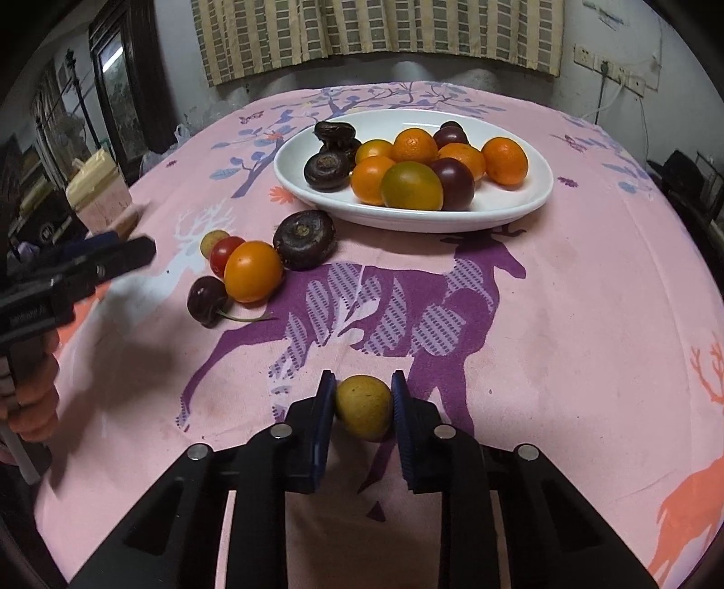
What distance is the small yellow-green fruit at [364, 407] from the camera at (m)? around 0.105 m
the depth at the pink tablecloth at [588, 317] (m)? around 0.132 m
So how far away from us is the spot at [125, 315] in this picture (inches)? around 6.9 in
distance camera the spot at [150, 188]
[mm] around 326 mm
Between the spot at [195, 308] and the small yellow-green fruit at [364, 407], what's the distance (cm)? around 12.3 cm
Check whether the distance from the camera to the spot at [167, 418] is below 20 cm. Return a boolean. true
